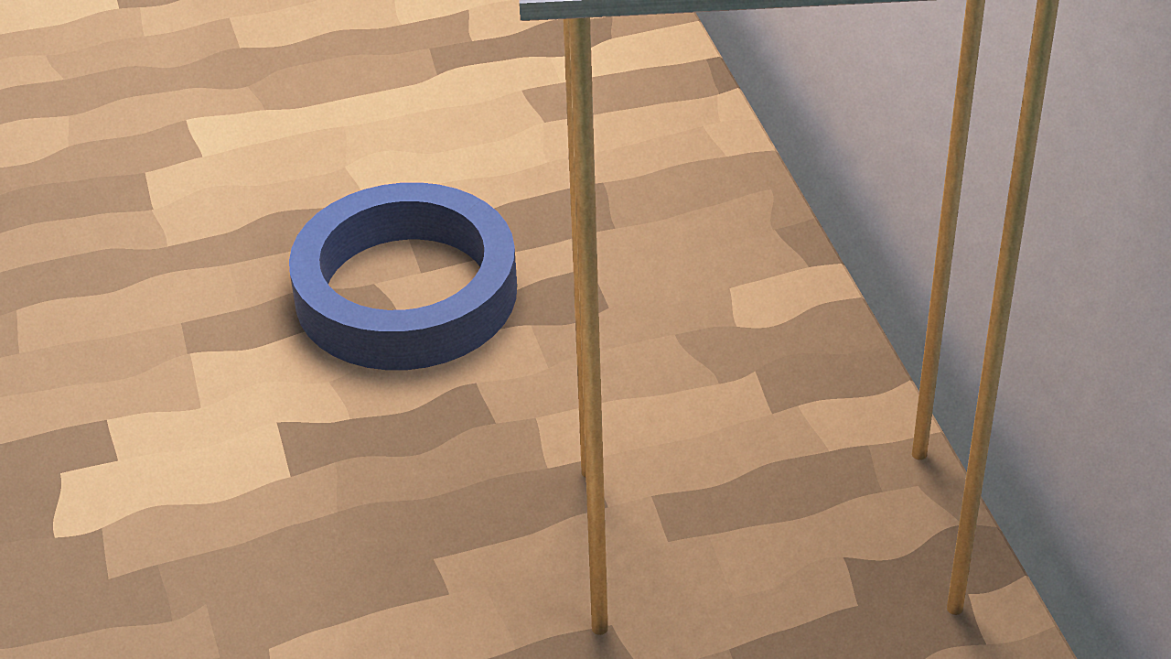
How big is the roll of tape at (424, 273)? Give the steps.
True size ≈ 10.2 cm
Endpoints: (292, 289), (515, 263)
Apparent size = √((515 - 292)² + (289 - 263)²) = 225 px
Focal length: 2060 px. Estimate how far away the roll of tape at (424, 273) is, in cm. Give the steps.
Depth = focal length × true size / apparent size = 2060 × 10.2 / 225 = 93.4 cm
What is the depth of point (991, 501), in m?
0.93
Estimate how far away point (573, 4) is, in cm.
60.3
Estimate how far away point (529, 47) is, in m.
1.11
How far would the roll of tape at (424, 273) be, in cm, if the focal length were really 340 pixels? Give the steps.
Depth = focal length × true size / apparent size = 340 × 10.2 / 225 = 15.4 cm
